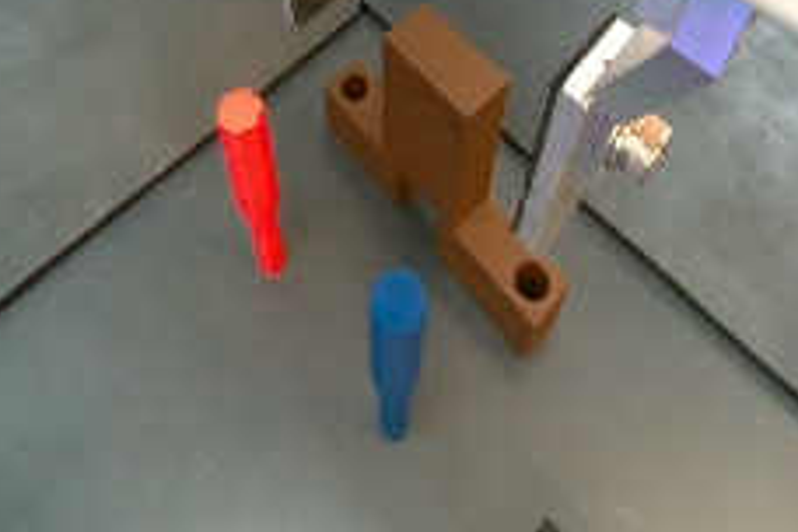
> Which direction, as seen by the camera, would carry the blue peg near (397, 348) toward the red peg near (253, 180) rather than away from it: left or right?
left
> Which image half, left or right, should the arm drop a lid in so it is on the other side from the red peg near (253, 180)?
right
